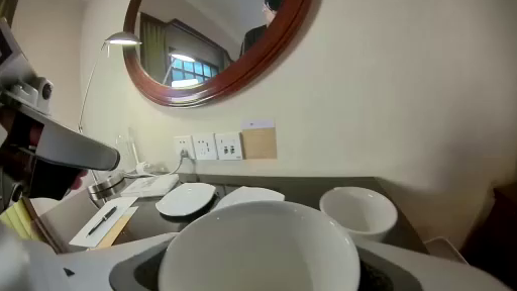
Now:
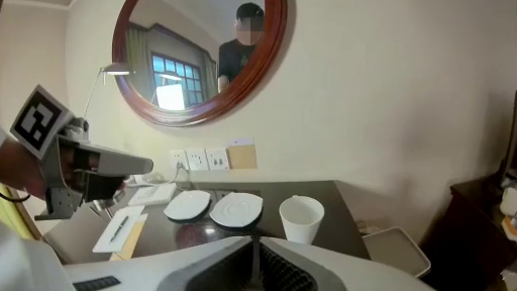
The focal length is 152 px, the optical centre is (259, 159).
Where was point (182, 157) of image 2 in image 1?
[187, 143]
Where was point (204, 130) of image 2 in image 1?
[213, 111]
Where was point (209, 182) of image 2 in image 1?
[218, 175]
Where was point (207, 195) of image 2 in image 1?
[211, 189]
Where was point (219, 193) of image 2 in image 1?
[229, 188]
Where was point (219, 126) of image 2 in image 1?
[232, 105]
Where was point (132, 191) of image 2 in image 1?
[130, 181]
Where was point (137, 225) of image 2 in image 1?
[122, 219]
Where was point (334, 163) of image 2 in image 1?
[374, 154]
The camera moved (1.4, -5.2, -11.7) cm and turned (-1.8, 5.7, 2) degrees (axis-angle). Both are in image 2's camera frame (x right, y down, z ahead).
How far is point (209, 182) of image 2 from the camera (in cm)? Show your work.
In image 1: (218, 175)
Lens distortion: small
Without the rotation = (218, 175) rotated by (1.8, -5.7, -2) degrees = (202, 172)
Shift in y = 172 - 182 = -10 px
Pixels from centre = 172 - 159 = 13 px
Depth = (focal length * move down - pixels from centre * move ahead) / shift = (152 * (-5.2) - 13 * (-11.7)) / (-10) = (-790.4 - (-152.1)) / (-10) = -638.3 / (-10) = 63.8 cm
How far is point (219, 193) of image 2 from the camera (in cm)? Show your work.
In image 1: (229, 188)
Lens distortion: small
Without the rotation = (229, 188) rotated by (1.8, -5.7, -2) degrees = (214, 185)
Shift in y = 185 - 193 = -8 px, too small to triangulate
Depth by eye ≈ 54.0 cm
